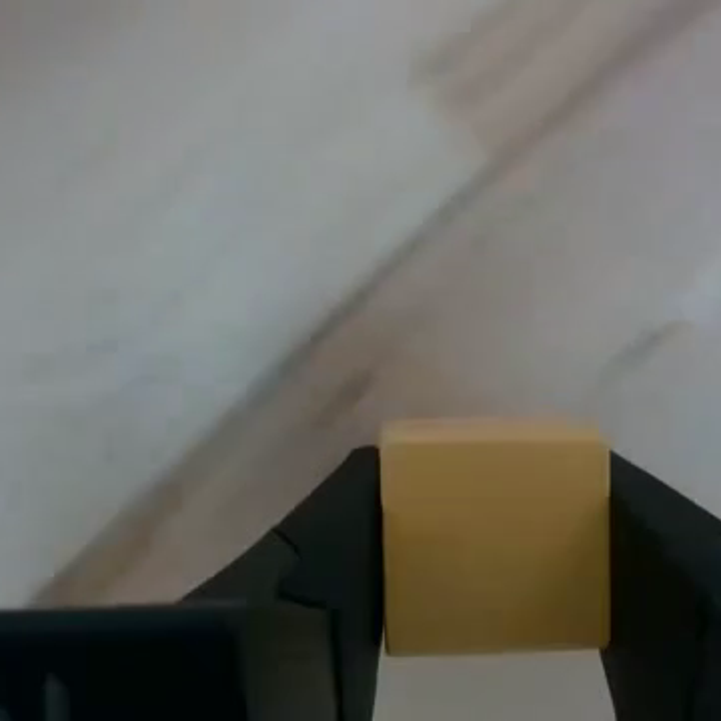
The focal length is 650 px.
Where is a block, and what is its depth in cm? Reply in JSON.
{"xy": [493, 483], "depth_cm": 8.3}
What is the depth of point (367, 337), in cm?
12.1
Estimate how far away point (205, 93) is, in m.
0.12
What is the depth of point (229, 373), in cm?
11.8
